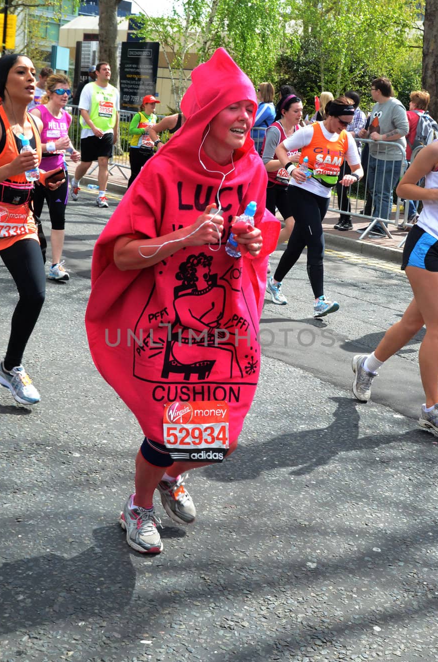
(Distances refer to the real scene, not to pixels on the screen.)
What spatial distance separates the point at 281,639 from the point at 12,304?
197 inches

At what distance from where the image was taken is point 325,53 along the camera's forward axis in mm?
29004

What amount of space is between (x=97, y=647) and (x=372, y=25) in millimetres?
31678

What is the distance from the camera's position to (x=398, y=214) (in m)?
13.3

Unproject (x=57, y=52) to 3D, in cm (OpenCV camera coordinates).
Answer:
(-581, -999, 2970)

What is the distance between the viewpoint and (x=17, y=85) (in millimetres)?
4646

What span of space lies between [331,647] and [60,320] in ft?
15.1

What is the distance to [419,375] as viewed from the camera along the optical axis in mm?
6398

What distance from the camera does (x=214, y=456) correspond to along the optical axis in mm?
3109

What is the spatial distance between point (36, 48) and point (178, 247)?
56.0m

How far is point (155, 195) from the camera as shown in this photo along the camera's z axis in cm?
300

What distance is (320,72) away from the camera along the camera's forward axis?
94.1 ft

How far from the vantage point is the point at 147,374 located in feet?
10.1

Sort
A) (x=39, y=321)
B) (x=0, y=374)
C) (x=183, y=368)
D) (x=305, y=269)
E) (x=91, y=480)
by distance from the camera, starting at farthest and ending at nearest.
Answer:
1. (x=305, y=269)
2. (x=39, y=321)
3. (x=0, y=374)
4. (x=91, y=480)
5. (x=183, y=368)

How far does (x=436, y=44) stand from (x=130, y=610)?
43.3 feet

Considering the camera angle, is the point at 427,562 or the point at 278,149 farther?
the point at 278,149

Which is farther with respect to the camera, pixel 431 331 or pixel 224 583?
pixel 431 331

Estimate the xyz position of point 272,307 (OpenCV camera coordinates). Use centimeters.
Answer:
(53, -23, 817)

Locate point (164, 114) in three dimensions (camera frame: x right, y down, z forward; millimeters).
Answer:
(-2702, -10648, 40706)

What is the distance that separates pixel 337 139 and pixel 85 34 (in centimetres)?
4462

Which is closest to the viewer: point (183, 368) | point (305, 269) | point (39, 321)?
point (183, 368)

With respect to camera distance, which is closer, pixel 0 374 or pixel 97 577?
pixel 97 577

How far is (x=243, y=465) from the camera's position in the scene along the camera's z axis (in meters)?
4.43
